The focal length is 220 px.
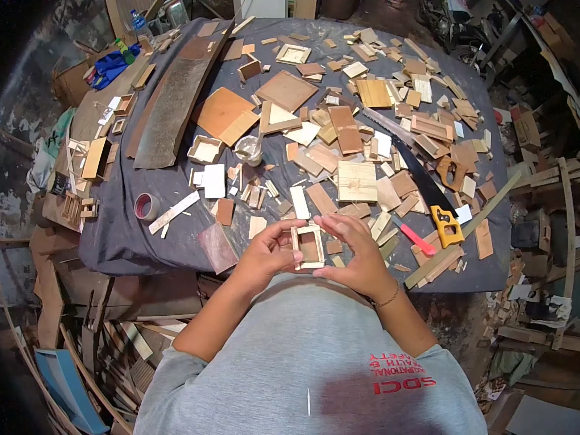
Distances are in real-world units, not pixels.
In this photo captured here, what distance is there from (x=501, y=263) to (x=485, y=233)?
0.585 feet

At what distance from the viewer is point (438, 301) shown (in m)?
1.293

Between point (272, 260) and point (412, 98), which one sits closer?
point (272, 260)

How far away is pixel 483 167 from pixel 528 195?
1.625 meters

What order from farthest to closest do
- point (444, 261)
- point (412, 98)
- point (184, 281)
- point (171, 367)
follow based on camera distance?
point (184, 281)
point (412, 98)
point (444, 261)
point (171, 367)

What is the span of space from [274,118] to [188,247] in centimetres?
47.7

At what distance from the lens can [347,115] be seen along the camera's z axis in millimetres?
642

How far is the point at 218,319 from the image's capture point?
1.016 ft

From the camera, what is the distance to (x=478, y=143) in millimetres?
653

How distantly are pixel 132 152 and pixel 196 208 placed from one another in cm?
37.5

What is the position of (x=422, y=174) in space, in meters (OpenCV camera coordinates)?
(0.434, -0.146, 0.636)

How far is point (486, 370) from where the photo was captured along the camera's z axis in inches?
43.93

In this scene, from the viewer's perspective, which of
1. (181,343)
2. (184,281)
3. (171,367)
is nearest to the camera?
(171,367)

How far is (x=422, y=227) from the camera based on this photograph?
619 mm

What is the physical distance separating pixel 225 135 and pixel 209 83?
0.280 m

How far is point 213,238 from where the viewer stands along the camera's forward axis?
23.69 inches

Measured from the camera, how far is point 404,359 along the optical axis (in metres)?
0.203

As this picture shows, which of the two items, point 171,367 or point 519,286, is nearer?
point 171,367

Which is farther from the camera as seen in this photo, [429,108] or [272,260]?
[429,108]

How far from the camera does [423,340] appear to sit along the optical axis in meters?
0.300

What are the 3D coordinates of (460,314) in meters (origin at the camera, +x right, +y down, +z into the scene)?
(1.308, 0.766, 1.238)

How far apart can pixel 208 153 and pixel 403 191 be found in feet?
2.030

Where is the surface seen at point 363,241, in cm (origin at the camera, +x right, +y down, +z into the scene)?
(10.3, 3.4, 29.9)
